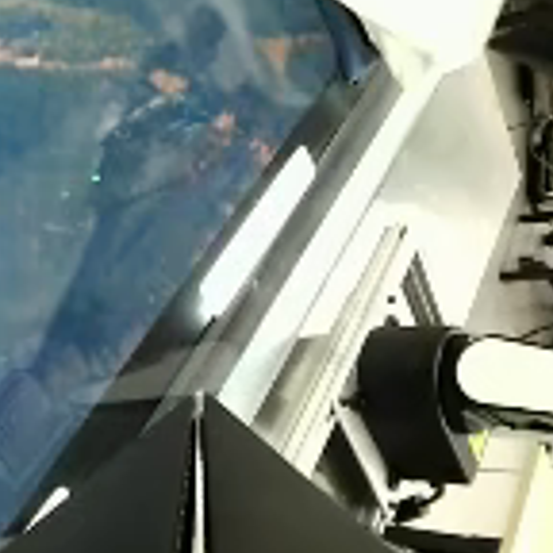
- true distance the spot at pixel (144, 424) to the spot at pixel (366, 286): 0.319m
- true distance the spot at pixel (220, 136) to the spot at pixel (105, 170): 0.131m
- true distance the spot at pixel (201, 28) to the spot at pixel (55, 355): 0.272m
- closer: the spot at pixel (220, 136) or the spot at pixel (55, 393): the spot at pixel (55, 393)
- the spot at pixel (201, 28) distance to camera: 0.664m
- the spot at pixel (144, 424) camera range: 0.592m
